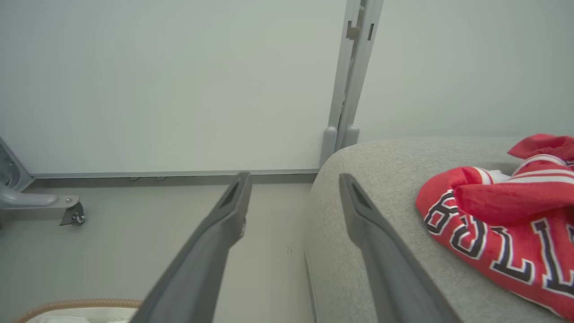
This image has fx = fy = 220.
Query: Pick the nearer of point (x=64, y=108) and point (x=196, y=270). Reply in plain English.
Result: That's point (x=196, y=270).
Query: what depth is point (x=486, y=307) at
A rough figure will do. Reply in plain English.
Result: Looks like 17 cm.
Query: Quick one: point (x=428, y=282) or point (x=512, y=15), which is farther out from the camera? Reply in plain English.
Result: Point (x=512, y=15) sits farther back.
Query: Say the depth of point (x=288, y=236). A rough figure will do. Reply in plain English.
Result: I'd say 60 cm.
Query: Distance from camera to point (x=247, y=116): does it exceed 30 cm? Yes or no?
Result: Yes
